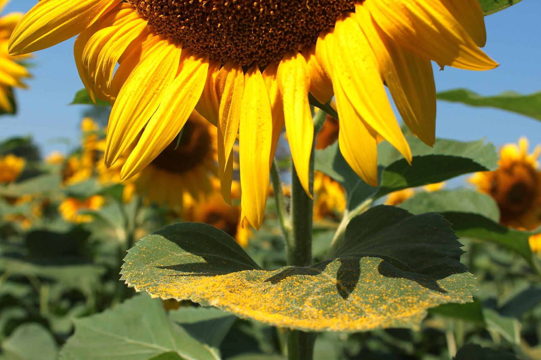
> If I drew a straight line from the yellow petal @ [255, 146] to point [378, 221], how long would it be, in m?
It's about 0.087 m.
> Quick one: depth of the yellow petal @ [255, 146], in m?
About 0.314 m from the camera.
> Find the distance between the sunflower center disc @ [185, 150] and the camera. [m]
0.790 m or so.
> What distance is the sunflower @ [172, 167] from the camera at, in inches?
The camera is 31.5 in from the sunflower @ [172, 167].
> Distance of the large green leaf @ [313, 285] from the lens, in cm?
The camera is 29.5 cm from the large green leaf @ [313, 285].
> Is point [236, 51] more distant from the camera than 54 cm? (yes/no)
no
